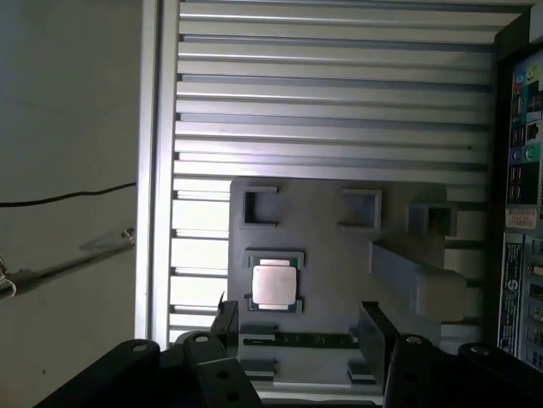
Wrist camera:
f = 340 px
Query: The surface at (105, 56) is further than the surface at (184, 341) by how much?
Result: about 107 cm
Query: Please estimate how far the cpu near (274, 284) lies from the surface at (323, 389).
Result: about 13 cm
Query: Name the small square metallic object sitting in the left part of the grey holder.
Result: A CPU
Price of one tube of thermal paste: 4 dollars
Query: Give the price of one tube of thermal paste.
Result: 4 dollars
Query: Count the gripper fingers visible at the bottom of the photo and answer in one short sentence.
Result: There are two gripper fingers.
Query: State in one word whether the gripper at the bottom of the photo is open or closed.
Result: Open
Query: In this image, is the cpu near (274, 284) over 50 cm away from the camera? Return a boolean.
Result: false
